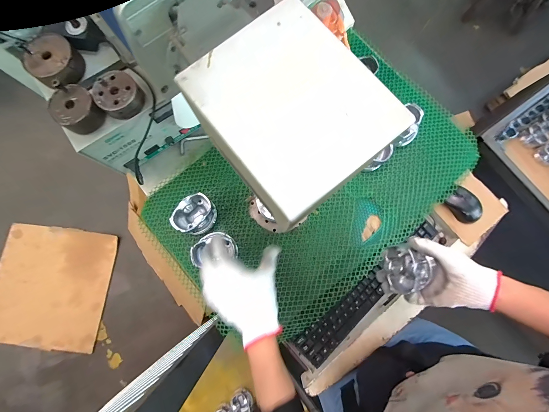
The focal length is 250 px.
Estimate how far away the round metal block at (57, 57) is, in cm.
43.5
